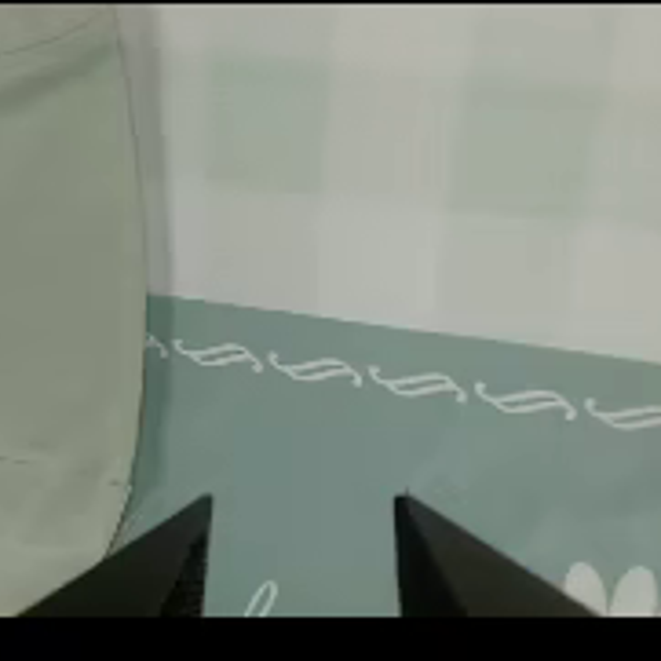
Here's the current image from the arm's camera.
Input: Need depth of pixel <571, 560> from the camera. Tell me briefly.
Output: From the viewpoint of this photo, pixel <571, 560> is 309 millimetres away.
Input: What distance is pixel <356, 425> from the camera at? Tell me briefly.
Output: In camera coordinates, pixel <356, 425> has a depth of 308 millimetres.
Input: At what distance from the camera does pixel <447, 188> appear? Tell me briefly.
Output: Seen from the camera, pixel <447, 188> lies at a depth of 273 millimetres.
Input: Say how far pixel <447, 188> is from pixel <356, 407>. Tell me briefly.
Output: Going straight from pixel <447, 188> to pixel <356, 407> covers 86 millimetres.
Input: How far does pixel <436, 483> lie from the point of view of this shot? Tell me briefly.
Output: From the lens, pixel <436, 483> is about 310 millimetres away.
Input: distance camera pixel <356, 407>
Tell me briefly.
Output: The z-distance from the camera to pixel <356, 407> is 306 millimetres.
Input: Less than 100 millimetres from the camera: is that where pixel <315, 345> is?
Output: no
Input: Next, the distance between pixel <436, 483> and pixel <158, 414>. Tell me briefly.
Output: The estimated distance from pixel <158, 414> to pixel <436, 483> is 109 millimetres.
